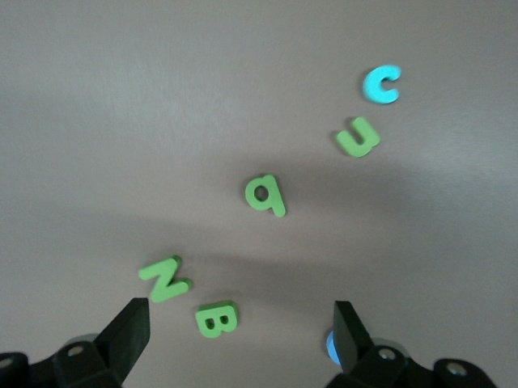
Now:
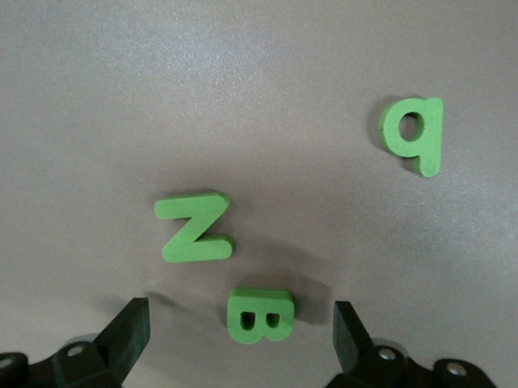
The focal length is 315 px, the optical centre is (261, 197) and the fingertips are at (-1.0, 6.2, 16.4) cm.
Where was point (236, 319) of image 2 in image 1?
[203, 324]
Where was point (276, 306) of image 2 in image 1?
[224, 311]
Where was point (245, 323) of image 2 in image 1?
[209, 325]
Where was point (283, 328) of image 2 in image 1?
[232, 323]
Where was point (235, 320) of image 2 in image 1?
[203, 325]
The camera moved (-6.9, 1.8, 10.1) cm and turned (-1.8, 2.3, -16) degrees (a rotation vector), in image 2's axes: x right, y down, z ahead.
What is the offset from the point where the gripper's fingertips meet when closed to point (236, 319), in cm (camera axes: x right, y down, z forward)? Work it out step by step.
Match in image 1: (203, 324)
Lens distortion: small
With the camera's turn undone = (203, 324) rotated by (1.8, -2.3, 16) degrees = (159, 291)
Parallax in x = 159 - 236 = -77 px
Pixels from centre = 159 - 261 = -102 px
Depth = (focal length · move right - pixels from centre · move ahead) / parallax = (315 · (-6.9) - (-102) · 10.1) / (-77) = (-2173.5 - (-1030.2)) / (-77) = -1143.3 / (-77) = 14.8 cm
Right of the camera = (x - centre x) · depth / focal length = (236 - 261) · 14.8 / 315 = -1.2 cm
Down from the camera = (y - centre y) · depth / focal length = (319 - 197) · 14.8 / 315 = 5.7 cm
From the fingertips = (right, down, depth) - fingertips = (-1.2, 5.7, 14.8) - (-1.0, 6.2, 16.4) = (-0.2, -0.5, -1.6) cm
If I closed now, would that point be between the fingertips? yes
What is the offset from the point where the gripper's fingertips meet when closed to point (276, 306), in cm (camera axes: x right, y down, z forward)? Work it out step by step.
Match in image 1: (224, 311)
Lens distortion: small
With the camera's turn undone = (224, 311) rotated by (1.8, -2.3, 16) degrees = (183, 285)
Parallax in x = 183 - 276 = -93 px
Pixels from centre = 183 - 261 = -78 px
Depth = (focal length · move right - pixels from centre · move ahead) / parallax = (315 · (-6.9) - (-78) · 10.1) / (-93) = (-2173.5 - (-787.8)) / (-93) = -1385.7 / (-93) = 14.9 cm
Right of the camera = (x - centre x) · depth / focal length = (276 - 261) · 14.9 / 315 = 0.7 cm
Down from the camera = (y - centre y) · depth / focal length = (306 - 197) · 14.9 / 315 = 5.2 cm
From the fingertips = (right, down, depth) - fingertips = (0.7, 5.2, 14.9) - (-1.0, 6.2, 16.4) = (1.7, -1.0, -1.5) cm
If I closed now, would that point be between the fingertips? maybe
